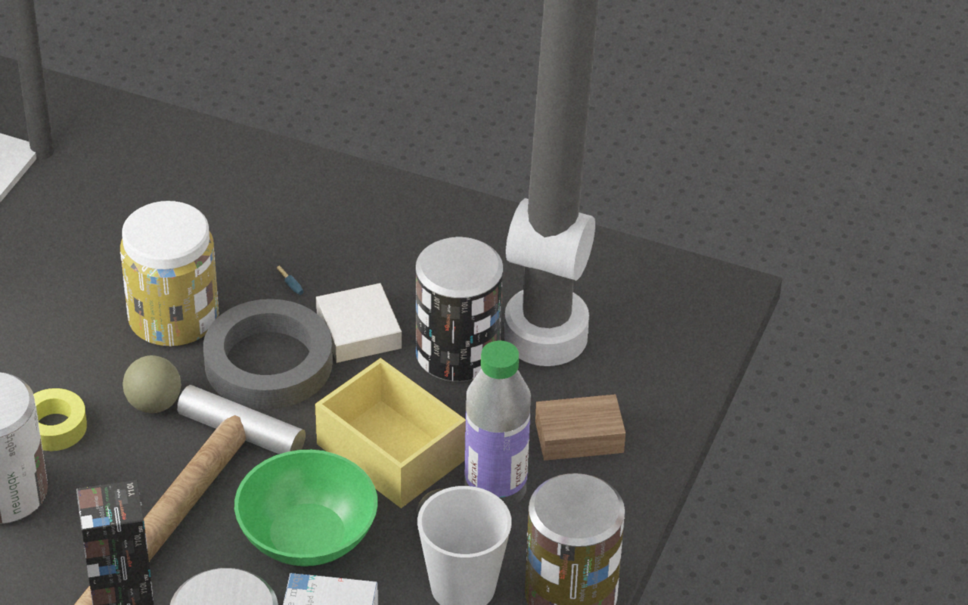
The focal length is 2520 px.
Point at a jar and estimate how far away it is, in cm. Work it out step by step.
Position in the image: (169, 273)
Edges: (162, 202), (177, 345)
Apparent span = √((177 − 162)² + (345 − 202)²) = 144 px
Physical span ≈ 12.6 cm
Distance = focal length × physical span ÷ apparent span = 2520 × 12.6 ÷ 144 = 220.5 cm
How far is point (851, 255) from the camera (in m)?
3.253
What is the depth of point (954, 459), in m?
3.001
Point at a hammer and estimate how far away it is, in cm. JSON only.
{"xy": [211, 458], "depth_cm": 208.3}
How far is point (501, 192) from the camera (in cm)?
332.8
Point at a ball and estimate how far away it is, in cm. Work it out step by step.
Position in the image: (151, 384)
Edges: (122, 384), (180, 384)
Apparent span = 180 − 122 = 58 px
Physical span ≈ 4.8 cm
Distance = focal length × physical span ÷ apparent span = 2520 × 4.8 ÷ 58 = 208.6 cm
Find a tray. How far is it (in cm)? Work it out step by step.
Position in the image: (392, 431)
Edges: (336, 389), (446, 473)
Apparent span = √((446 − 336)² + (473 − 389)²) = 138 px
Physical span ≈ 11.6 cm
Distance = focal length × physical span ÷ apparent span = 2520 × 11.6 ÷ 138 = 211.8 cm
